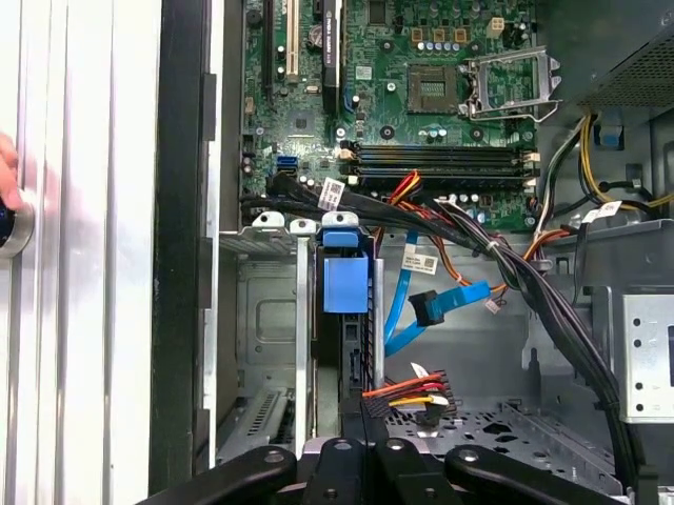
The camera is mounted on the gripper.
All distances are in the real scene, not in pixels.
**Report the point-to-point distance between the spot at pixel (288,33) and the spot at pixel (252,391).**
0.295 m

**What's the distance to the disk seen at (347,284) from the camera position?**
0.199 m

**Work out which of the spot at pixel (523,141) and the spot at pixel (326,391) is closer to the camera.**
the spot at pixel (326,391)

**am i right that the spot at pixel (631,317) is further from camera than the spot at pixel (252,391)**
no

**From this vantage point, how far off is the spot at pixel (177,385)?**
0.179 m

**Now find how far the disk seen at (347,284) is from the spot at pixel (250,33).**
0.265 m

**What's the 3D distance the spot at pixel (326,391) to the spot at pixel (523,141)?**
0.272 m

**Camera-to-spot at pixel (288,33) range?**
0.336 m

